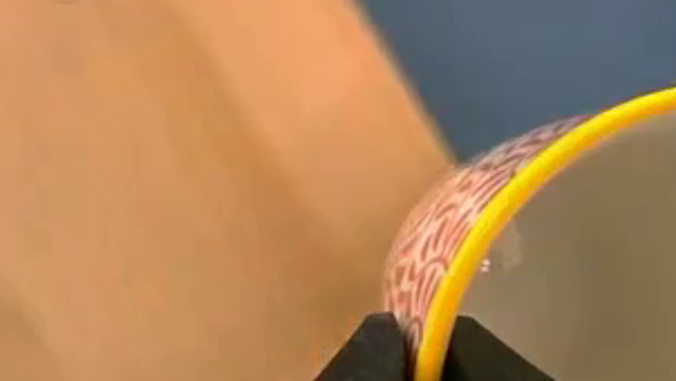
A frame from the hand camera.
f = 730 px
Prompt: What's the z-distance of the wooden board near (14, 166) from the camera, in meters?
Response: approx. 0.207m

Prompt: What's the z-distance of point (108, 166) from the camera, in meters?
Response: approx. 0.209m

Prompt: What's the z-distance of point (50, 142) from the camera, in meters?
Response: approx. 0.207m

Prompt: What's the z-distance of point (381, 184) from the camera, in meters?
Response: approx. 0.214m

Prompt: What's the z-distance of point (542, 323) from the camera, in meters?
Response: approx. 0.155m

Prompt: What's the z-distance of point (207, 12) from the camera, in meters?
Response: approx. 0.206m

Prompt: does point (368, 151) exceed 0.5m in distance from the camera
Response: no

